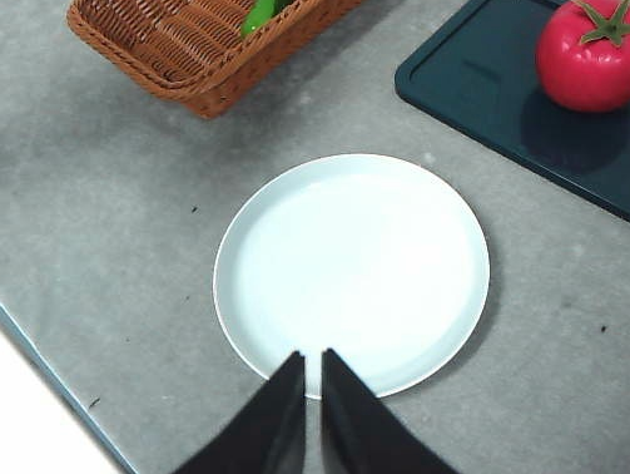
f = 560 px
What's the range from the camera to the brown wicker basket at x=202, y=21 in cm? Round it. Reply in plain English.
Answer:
The depth of the brown wicker basket at x=202, y=21 is 55 cm.
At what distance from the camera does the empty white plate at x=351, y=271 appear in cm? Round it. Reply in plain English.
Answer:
From where the picture was taken, the empty white plate at x=351, y=271 is about 39 cm away.
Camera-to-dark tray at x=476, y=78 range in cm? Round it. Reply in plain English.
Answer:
The distance between the lens and the dark tray at x=476, y=78 is 46 cm.
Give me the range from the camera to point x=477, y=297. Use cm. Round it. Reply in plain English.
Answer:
Point x=477, y=297 sits 36 cm from the camera.
